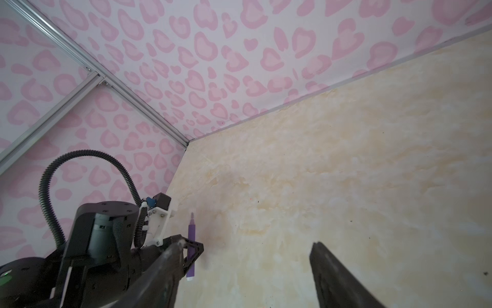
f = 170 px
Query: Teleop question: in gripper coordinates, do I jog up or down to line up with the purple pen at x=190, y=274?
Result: Down
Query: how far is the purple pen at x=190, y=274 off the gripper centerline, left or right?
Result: Left 10.7 cm
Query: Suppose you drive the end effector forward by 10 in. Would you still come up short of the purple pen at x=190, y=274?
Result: No
